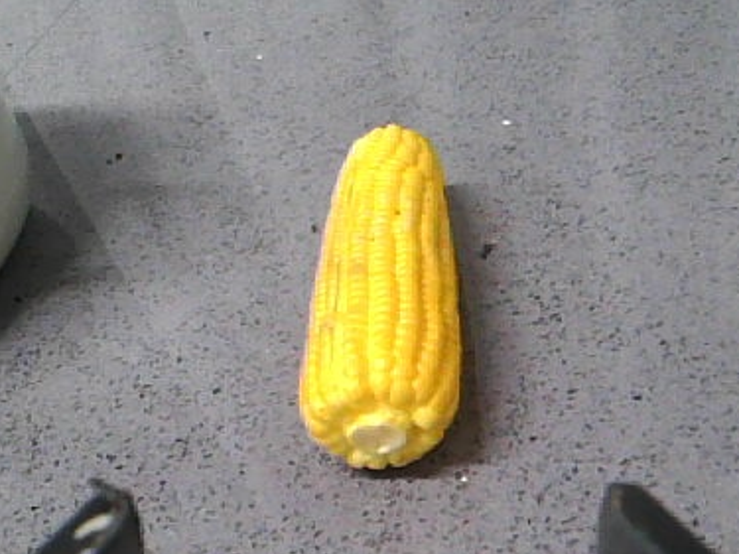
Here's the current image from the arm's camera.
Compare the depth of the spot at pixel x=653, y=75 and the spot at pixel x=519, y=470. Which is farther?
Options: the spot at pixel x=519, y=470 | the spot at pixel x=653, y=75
the spot at pixel x=653, y=75
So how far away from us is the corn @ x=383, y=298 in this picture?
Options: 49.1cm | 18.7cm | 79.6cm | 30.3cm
30.3cm
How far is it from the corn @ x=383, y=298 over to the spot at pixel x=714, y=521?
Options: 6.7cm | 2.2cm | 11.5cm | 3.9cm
11.5cm
